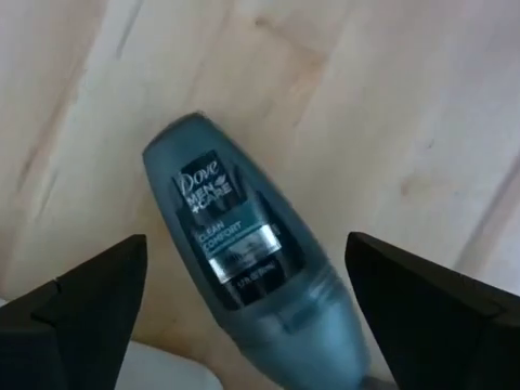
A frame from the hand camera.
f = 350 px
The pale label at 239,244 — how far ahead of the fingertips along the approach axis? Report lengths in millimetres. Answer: 6 mm.
